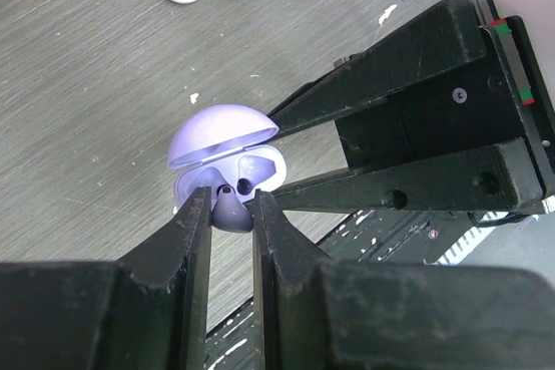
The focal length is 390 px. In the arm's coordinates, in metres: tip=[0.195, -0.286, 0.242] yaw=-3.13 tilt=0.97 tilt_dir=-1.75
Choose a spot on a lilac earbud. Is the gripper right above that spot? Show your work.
Lilac earbud: at (230, 216)
Spot straight below the gripper: (228, 196)
Offset right in the picture ≈ 0.000 m
Offset up in the picture ≈ -0.008 m
Picture right, in the arm's axes = (cos(yaw), sin(yaw)) = (cos(-3.13), sin(-3.13)) = (-1.000, -0.012)
Picture up, in the arm's axes = (-sin(yaw), cos(yaw)) = (0.012, -1.000)
Move = offset right * picture right + offset up * picture up = 0.000 * (-1.000, -0.012) + (-0.008) * (0.012, -1.000) = (0.000, 0.008) m
Goal = tip + move = (0.195, -0.286) + (0.000, 0.008) = (0.195, -0.278) m
Distance to move = sqrt(0.000^2 + 0.008^2) = 0.008 m
Lined up (within 0.02 m)? 0.008 < 0.02, so yes
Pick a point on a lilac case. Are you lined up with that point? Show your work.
Lilac case: at (215, 142)
Spot straight below the gripper: (228, 196)
Offset right in the picture ≈ -0.005 m
Offset up in the picture ≈ 0.020 m
Picture right, in the arm's axes = (cos(yaw), sin(yaw)) = (cos(-3.13), sin(-3.13)) = (-1.000, -0.012)
Picture up, in the arm's axes = (-sin(yaw), cos(yaw)) = (0.012, -1.000)
Move = offset right * picture right + offset up * picture up = -0.005 * (-1.000, -0.012) + 0.020 * (0.012, -1.000) = (0.005, -0.020) m
Goal = tip + move = (0.195, -0.286) + (0.005, -0.020) = (0.200, -0.306) m
Distance to move = sqrt(0.005^2 + (-0.020)^2) = 0.021 m
Lined up (within 0.02 m)? 0.021 >= 0.02, so no
